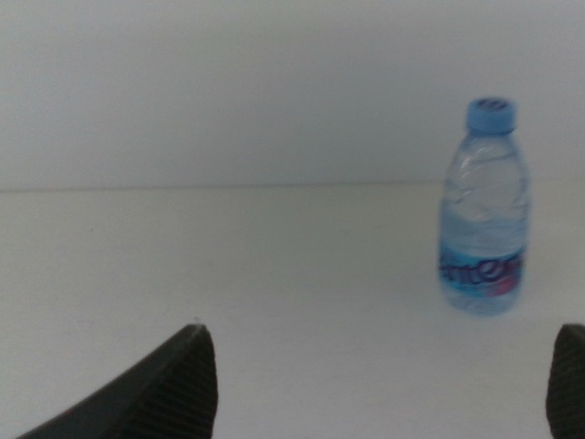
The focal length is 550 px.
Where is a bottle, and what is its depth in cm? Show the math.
Pixel: (484, 205)
Edge pixels: (441, 204), (529, 207)
Span in the image = √((529 - 441)² + (207 - 204)²) = 88 px
Physical span ≈ 6.0 cm
Distance = focal length · physical span / span in the image = 550 · 6.0 / 88 = 37.5 cm
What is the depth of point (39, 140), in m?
0.611
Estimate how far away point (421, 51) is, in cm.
52.8
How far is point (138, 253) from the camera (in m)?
0.516
